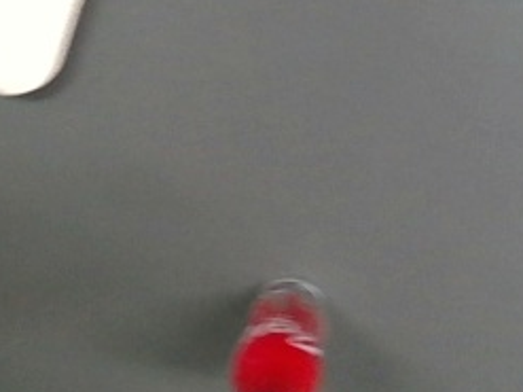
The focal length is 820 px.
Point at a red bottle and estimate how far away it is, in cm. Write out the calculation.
Location: (280, 350)
Endpoints: (234, 365), (320, 376)
Apparent span = √((320 - 234)² + (376 - 365)²) = 87 px
True span ≈ 5.2 cm
Distance = focal length × true span / apparent span = 820 × 5.2 / 87 = 49.0 cm
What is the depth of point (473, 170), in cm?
58.3
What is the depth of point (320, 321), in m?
0.587
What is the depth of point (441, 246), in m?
0.591
